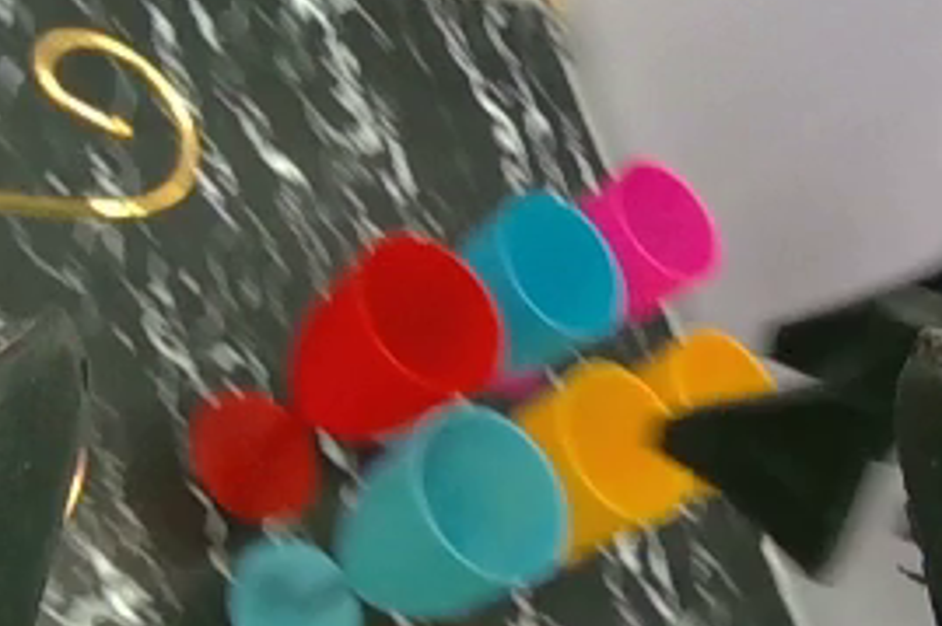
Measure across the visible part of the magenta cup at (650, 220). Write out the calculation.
Real span ≈ 8.4 cm
Edge pixels: (627, 162), (680, 292)
Span in the image = √((680 − 627)² + (292 − 162)²) = 140 px
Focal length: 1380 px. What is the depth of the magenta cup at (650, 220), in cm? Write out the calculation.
Depth = focal length × real span / span in the image = 1380 × 8.4 / 140 = 82.8 cm
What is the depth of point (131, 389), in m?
0.714
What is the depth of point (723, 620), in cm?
90.6
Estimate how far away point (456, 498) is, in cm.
65.2
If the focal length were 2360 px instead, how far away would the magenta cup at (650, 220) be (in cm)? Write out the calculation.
Depth = focal length × real span / span in the image = 2360 × 8.4 / 140 = 141.6 cm
